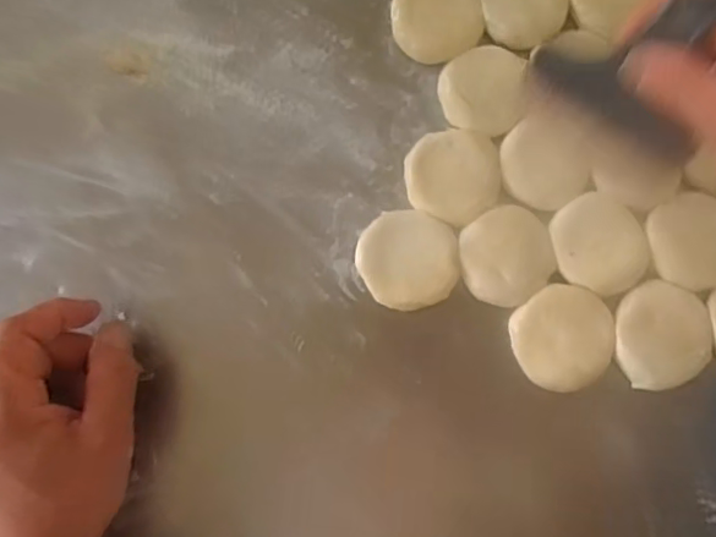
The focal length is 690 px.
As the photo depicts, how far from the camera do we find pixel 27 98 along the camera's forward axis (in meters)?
0.448

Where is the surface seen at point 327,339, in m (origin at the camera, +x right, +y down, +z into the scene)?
(-0.016, 0.041, 0.428)

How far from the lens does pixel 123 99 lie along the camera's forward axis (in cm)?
44.2

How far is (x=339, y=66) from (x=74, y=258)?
200 mm

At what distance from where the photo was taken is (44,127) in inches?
17.56

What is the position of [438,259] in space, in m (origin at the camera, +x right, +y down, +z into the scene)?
(0.049, -0.006, 0.411)

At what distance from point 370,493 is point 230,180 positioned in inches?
8.10

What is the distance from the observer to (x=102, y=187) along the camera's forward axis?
443 millimetres

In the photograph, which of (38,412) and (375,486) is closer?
(38,412)

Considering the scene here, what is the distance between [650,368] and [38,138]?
0.394 m

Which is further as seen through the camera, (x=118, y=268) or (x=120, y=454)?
(x=118, y=268)

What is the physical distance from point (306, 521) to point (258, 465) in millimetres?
43

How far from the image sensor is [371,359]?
427 mm

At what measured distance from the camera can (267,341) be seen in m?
0.430

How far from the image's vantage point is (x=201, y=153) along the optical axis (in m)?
0.440

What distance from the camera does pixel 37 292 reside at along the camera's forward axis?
0.448 m

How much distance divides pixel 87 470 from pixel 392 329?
0.572 feet

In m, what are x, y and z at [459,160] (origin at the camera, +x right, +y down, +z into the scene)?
(0.062, -0.066, 0.412)

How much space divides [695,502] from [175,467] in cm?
30.5

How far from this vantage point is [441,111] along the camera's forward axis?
0.428 m

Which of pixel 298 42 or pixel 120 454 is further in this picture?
pixel 298 42
